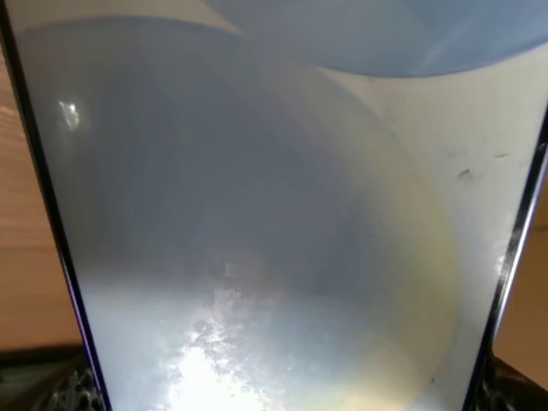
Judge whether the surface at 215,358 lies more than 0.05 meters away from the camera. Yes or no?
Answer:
yes
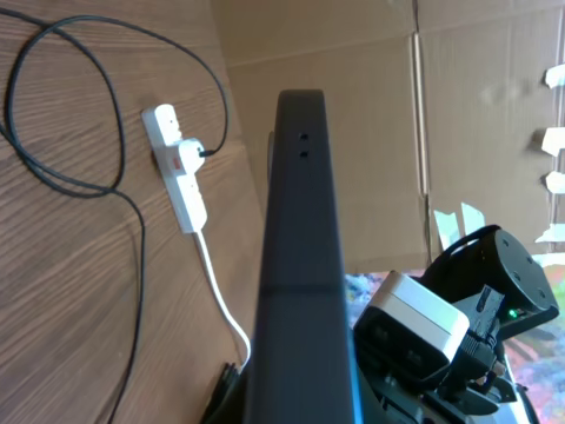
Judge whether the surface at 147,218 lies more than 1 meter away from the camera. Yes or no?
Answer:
no
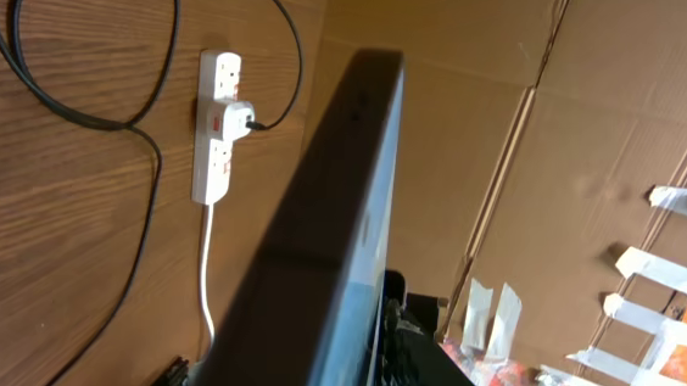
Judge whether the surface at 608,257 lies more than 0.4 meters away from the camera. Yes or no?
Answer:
yes
